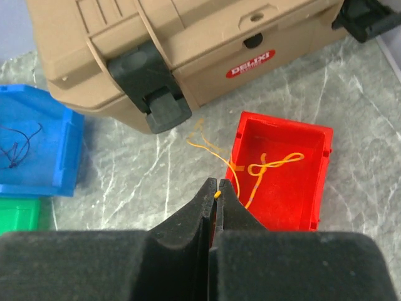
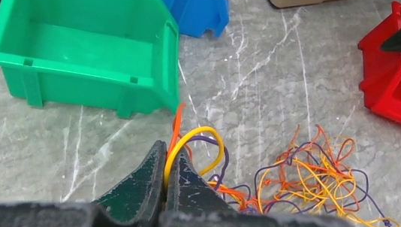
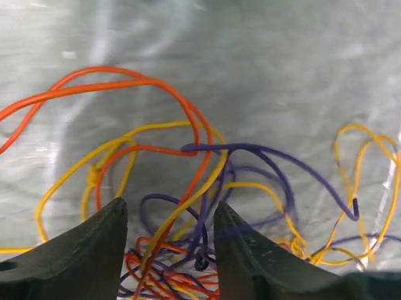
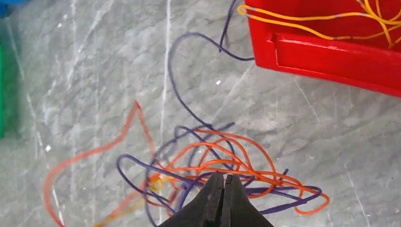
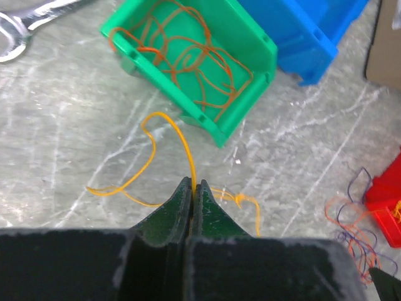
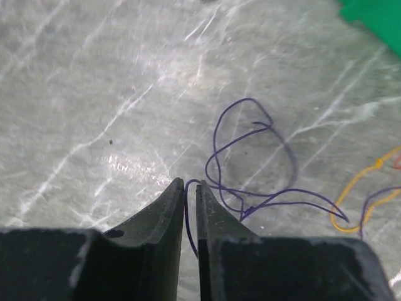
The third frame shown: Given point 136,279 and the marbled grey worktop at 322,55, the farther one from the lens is point 136,279.
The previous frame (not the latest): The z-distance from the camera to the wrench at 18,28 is 27.9 cm.
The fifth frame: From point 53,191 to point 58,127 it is 7.4 cm.
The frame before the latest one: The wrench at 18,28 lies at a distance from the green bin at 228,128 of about 24.5 cm.
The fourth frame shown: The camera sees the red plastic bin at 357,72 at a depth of 17.2 cm.
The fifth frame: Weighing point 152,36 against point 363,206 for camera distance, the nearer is point 152,36.
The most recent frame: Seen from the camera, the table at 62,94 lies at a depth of 25.5 cm.
